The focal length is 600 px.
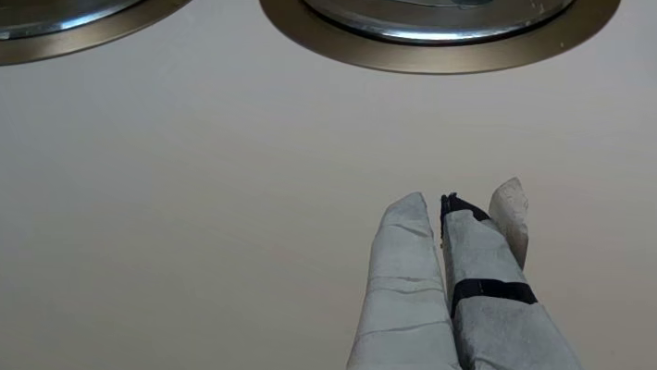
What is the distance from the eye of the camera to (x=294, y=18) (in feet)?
1.573

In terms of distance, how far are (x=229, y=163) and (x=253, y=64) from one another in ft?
0.339

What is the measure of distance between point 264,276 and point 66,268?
0.335ft

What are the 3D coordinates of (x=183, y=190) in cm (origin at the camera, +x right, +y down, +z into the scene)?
(-8.0, 0.4, 34.9)

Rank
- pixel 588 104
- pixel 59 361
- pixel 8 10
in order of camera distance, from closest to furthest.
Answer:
pixel 59 361, pixel 588 104, pixel 8 10

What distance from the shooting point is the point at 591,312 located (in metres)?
0.266

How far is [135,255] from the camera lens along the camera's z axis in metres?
0.318

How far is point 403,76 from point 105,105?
197mm

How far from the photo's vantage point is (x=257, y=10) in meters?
0.494

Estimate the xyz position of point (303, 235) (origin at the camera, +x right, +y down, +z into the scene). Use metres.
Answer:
(-0.012, 0.027, 0.316)

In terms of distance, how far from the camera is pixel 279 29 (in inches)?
18.49

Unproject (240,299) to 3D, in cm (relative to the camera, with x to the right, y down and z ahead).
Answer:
(-4.2, 5.6, 29.1)

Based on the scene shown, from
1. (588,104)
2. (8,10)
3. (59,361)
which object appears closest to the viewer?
(59,361)

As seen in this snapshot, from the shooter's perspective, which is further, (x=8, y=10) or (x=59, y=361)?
(x=8, y=10)

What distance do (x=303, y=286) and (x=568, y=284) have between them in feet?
0.426

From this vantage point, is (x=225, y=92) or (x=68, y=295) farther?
(x=225, y=92)

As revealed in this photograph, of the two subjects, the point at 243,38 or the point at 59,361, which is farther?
the point at 243,38

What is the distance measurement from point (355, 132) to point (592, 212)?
0.484 feet

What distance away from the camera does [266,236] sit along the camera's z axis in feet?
1.046

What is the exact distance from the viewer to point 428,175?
0.340 m

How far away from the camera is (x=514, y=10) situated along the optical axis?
44.8cm

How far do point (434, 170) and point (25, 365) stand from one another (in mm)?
227

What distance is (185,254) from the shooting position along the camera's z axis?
1.032ft
